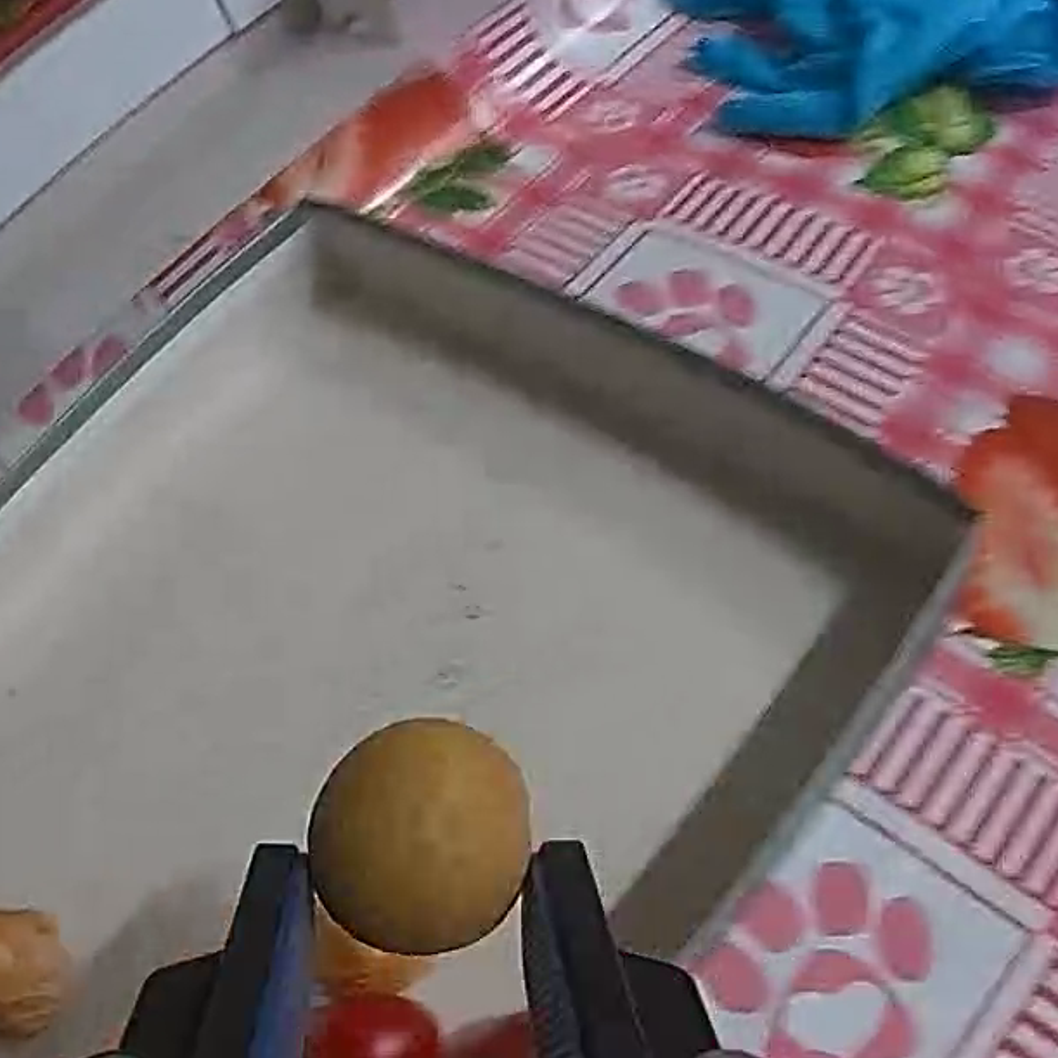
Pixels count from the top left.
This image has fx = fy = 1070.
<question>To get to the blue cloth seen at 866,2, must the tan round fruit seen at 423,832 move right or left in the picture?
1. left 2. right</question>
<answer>2.</answer>
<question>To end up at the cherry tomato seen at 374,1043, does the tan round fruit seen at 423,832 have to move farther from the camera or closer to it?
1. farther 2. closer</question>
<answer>1.</answer>
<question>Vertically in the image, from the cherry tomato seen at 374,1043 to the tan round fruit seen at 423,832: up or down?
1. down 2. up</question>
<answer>2.</answer>
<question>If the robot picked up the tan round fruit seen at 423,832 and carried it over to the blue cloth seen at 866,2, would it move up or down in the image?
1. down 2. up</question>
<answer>2.</answer>
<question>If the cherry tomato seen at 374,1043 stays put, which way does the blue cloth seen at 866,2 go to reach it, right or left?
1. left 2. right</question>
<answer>1.</answer>
